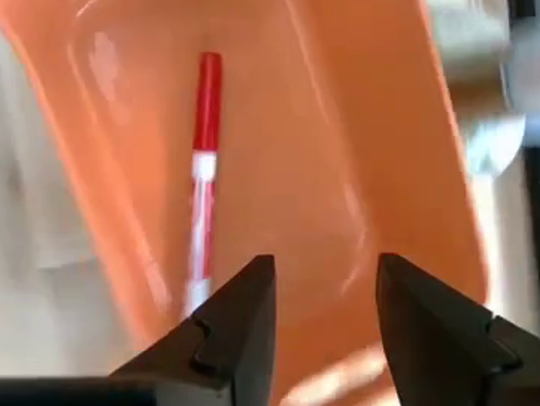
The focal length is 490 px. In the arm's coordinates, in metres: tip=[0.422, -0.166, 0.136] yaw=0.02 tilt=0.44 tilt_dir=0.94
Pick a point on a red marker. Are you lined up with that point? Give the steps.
Red marker: at (211, 61)
Spot straight below the gripper: (233, 224)
Gap right in the image ≈ -0.012 m
Gap up in the image ≈ 0.075 m
Image right, in the arm's axes = (cos(yaw), sin(yaw)) = (cos(0.02), sin(0.02)) = (1.000, 0.020)
Image up, in the arm's axes = (-sin(yaw), cos(yaw)) = (-0.020, 1.000)
Move = gap right · image right + gap up · image up = -0.012 · (1.000, 0.020) + 0.075 · (-0.020, 1.000) = (-0.013, 0.075) m
New position = tip + move = (0.422, -0.166) + (-0.013, 0.075) = (0.409, -0.091) m
Length of the move = √((-0.013)² + 0.075²) = 0.076 m
Lined up (within 0.02 m)? 0.076 ≥ 0.02, so no
